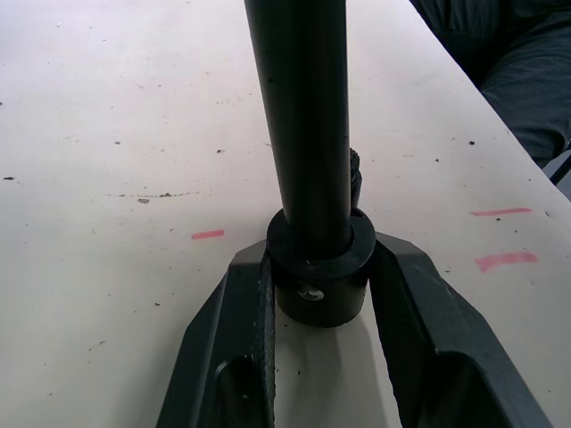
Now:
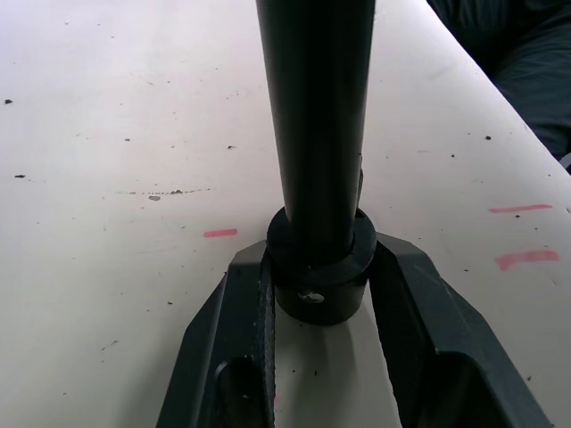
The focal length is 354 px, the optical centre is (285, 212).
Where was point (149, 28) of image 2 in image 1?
[140, 31]
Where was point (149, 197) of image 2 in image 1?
[138, 200]
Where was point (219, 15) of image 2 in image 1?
[211, 20]
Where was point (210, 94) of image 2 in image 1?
[200, 98]
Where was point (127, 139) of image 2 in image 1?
[117, 142]
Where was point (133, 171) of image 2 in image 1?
[122, 174]
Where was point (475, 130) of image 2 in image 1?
[459, 135]
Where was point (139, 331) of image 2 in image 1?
[126, 332]
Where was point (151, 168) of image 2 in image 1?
[140, 171]
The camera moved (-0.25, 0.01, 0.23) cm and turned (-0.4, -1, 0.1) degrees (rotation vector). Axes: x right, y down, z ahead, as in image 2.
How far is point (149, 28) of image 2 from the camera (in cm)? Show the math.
In image 1: (140, 31)
Lens distortion: small
Corrected for the turn = (140, 31) rotated by (0.4, 1, -0.1) degrees = (146, 29)
Disparity in x = 146 - 149 = -3 px, too small to triangulate
Estimated depth: about 22.0 cm
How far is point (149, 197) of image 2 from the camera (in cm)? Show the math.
In image 1: (138, 200)
Lens distortion: small
Corrected for the turn = (138, 200) rotated by (0.4, 1, -0.1) degrees = (145, 198)
Disparity in x = 145 - 149 = -4 px, too small to triangulate
Estimated depth: about 13.2 cm
